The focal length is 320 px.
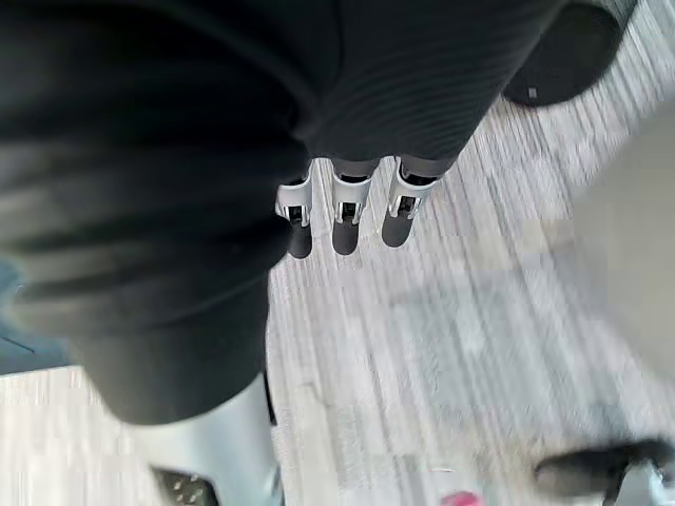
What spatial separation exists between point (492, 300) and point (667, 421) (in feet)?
0.808

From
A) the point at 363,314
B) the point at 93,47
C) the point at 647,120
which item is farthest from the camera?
the point at 363,314

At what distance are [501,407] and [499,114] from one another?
0.468 metres

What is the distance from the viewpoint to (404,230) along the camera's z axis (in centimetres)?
17.0

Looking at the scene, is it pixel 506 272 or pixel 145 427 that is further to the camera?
pixel 506 272

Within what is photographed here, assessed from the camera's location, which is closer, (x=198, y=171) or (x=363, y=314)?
(x=198, y=171)

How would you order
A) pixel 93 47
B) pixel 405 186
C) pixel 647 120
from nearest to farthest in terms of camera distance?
pixel 93 47 < pixel 405 186 < pixel 647 120

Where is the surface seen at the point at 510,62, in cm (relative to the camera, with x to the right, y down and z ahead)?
(3.7, -4.2, 6.4)

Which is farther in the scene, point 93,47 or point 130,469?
point 130,469

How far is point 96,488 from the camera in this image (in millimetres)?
1124

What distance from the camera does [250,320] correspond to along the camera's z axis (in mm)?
61

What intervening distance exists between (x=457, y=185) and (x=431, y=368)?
0.318 meters

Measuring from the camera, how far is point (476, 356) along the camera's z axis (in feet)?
1.690

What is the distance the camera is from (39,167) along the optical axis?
4.0 centimetres

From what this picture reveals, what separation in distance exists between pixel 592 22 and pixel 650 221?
29.0 cm

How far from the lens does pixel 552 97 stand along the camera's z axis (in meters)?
0.472

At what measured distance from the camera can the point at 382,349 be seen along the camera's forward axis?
591 millimetres

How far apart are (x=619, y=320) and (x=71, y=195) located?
21.80 inches

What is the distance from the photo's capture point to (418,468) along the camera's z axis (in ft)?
1.795

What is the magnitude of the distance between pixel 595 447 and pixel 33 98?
624mm

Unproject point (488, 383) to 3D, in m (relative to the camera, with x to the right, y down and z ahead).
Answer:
(0.254, 0.184, 0.505)

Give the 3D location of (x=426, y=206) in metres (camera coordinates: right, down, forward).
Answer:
(0.175, -0.110, 0.568)

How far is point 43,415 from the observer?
144.8cm
